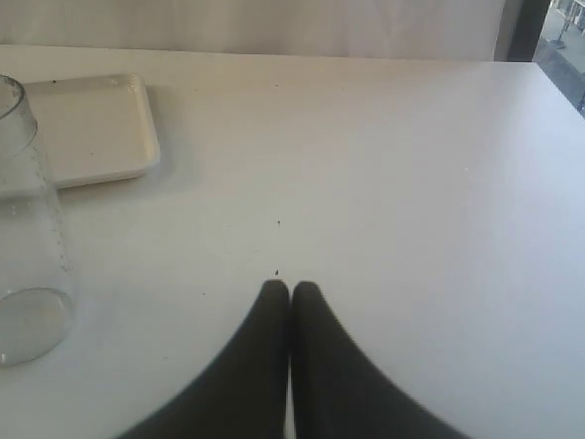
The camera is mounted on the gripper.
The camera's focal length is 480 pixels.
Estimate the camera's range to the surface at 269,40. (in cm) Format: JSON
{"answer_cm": 69.7}
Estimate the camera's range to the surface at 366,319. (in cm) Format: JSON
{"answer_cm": 33.1}
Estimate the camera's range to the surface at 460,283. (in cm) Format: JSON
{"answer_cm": 36.0}
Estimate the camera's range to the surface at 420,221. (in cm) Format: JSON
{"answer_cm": 41.5}
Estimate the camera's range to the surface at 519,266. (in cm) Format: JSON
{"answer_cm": 37.6}
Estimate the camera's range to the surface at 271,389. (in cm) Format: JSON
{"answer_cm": 7.4}
